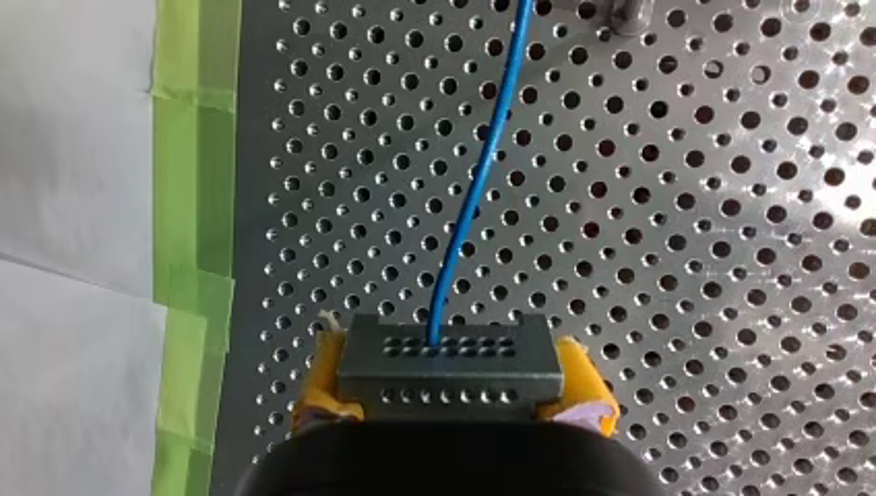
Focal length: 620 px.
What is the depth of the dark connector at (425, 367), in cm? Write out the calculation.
Physical size: about 4.0 cm
Edge pixels: (339, 367), (560, 367)
Apparent size = 560 - 339 = 221 px
Depth = focal length * physical size / apparent size = 620 * 4.0 / 221 = 11.2 cm
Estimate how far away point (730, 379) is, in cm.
30.9
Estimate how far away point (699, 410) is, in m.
0.314
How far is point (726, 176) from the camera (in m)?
0.290
